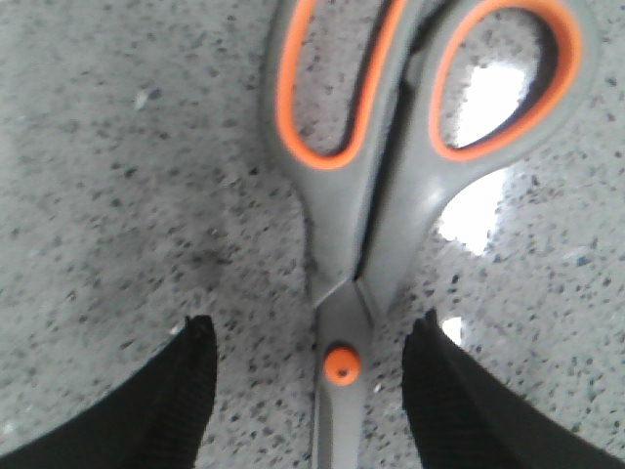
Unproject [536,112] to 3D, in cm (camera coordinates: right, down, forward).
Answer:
(5.3, -2.4, 11.6)

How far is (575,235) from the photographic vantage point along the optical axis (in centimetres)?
13.0

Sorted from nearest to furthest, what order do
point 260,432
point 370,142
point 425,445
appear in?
point 425,445 → point 370,142 → point 260,432

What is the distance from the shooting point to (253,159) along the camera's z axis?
0.134 meters

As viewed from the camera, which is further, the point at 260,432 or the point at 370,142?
the point at 260,432

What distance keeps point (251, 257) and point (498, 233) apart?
69mm

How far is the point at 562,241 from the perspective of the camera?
0.427ft

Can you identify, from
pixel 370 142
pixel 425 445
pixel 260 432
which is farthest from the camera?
pixel 260 432

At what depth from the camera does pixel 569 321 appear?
133 millimetres

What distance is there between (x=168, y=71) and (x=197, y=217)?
4.1cm

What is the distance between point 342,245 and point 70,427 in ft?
0.252

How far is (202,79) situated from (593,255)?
4.55 inches

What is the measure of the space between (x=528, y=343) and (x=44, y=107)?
151 mm

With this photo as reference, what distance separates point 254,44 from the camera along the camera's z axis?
13.0 cm

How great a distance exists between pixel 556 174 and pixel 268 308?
8.7 centimetres

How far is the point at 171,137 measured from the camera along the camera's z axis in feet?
0.443

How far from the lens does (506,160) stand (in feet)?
0.392

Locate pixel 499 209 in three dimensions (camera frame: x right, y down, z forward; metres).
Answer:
(0.050, -0.002, 0.130)

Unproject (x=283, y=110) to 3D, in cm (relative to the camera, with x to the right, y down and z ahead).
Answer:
(-0.8, -2.7, 12.4)

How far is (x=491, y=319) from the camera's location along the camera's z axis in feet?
0.443

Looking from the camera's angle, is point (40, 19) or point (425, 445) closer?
point (425, 445)

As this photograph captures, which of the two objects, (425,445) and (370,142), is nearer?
(425,445)

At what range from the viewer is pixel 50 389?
0.487 feet
